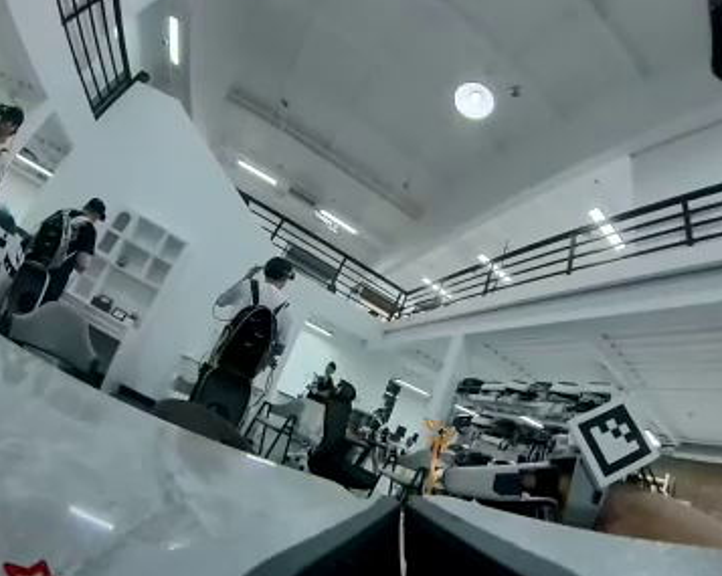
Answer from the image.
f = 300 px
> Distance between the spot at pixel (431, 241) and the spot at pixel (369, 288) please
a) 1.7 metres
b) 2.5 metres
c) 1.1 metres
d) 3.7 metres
a)
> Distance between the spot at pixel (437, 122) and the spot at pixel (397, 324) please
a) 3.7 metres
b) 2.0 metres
a)
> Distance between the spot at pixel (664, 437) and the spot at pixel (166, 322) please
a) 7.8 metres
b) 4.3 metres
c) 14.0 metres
a)
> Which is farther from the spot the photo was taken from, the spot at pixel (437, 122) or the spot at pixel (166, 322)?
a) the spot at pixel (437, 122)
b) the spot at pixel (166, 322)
a)
